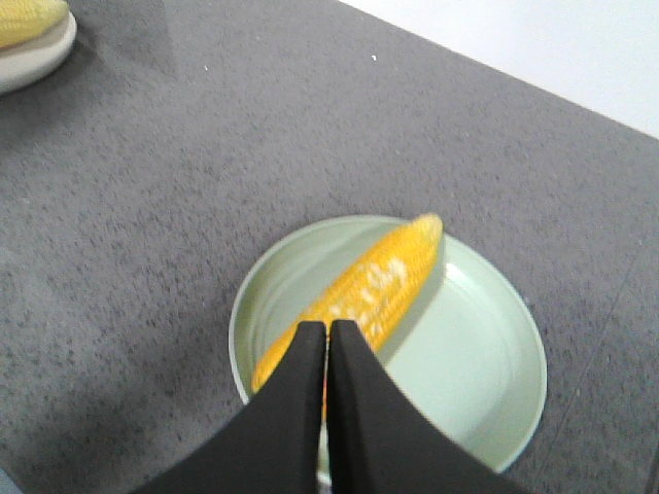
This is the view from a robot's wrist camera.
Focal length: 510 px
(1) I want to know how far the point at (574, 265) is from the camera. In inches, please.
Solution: 16.3 in.
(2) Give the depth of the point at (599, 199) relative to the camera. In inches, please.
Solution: Estimated at 18.6 in.
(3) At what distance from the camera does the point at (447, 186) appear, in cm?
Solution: 46.0 cm or so.
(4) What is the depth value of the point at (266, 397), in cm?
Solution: About 8.5 cm from the camera.
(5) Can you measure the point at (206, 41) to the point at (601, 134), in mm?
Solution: Just about 441 mm.
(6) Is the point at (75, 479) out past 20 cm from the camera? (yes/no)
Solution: Yes
